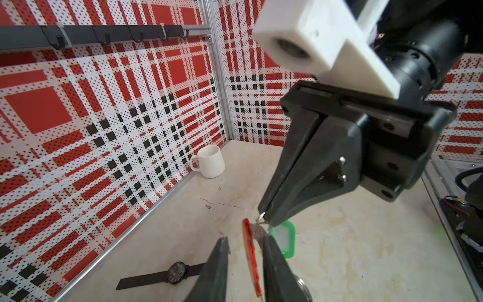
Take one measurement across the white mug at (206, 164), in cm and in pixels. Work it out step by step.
Physical size ≈ 11.1 cm
Edges: (201, 148), (211, 178)
Size in pixels = sqrt((211 - 201)^2 + (178 - 148)^2) = 32 px
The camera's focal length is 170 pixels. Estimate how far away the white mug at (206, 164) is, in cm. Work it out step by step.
Depth = focal length * physical size / size in pixels = 170 * 11.1 / 32 = 59.0 cm
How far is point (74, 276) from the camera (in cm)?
42.6
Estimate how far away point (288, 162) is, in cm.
12.2
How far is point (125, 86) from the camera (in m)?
0.466
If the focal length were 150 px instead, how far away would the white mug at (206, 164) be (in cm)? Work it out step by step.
Depth = focal length * physical size / size in pixels = 150 * 11.1 / 32 = 52.0 cm
